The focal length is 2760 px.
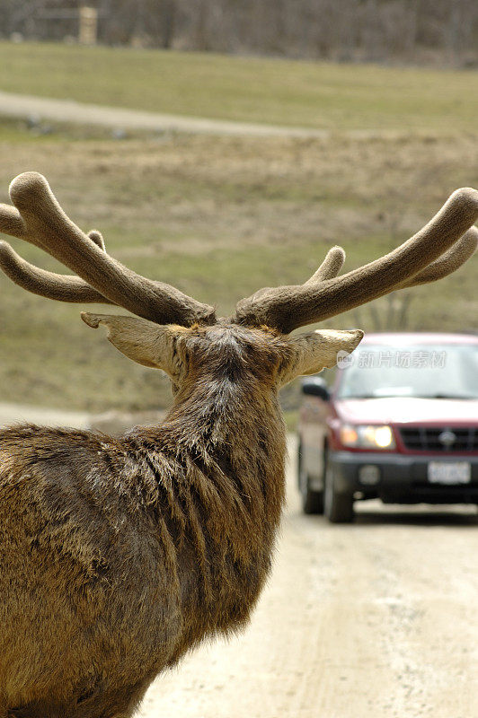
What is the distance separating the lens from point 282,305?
34.1 feet

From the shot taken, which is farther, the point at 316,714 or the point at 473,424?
the point at 473,424

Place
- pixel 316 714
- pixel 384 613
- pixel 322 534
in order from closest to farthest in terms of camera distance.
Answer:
1. pixel 316 714
2. pixel 384 613
3. pixel 322 534

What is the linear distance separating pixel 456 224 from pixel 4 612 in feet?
10.9

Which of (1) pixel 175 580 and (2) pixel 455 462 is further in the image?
(2) pixel 455 462

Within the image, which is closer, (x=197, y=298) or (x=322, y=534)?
(x=322, y=534)

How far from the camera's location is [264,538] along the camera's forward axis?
9367 millimetres

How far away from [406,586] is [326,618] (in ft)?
6.38

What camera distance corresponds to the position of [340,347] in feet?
33.4

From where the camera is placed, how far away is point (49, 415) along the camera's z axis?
160ft

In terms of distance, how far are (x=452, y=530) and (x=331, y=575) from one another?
177 inches

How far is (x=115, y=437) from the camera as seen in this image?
31.3 feet

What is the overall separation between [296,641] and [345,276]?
564 cm

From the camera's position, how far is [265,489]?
9406mm

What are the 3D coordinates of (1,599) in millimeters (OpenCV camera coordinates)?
(-702, 713, 8156)

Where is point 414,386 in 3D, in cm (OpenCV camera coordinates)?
(170, 27, 2670)

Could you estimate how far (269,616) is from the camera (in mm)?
17594

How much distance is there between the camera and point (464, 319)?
6219 cm

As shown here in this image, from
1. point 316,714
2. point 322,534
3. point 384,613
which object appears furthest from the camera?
point 322,534

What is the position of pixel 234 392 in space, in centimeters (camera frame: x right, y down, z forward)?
(-2, 12, 951)

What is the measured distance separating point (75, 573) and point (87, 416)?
40537 millimetres

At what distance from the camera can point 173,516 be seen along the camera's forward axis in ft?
29.4

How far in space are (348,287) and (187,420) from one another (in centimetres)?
141
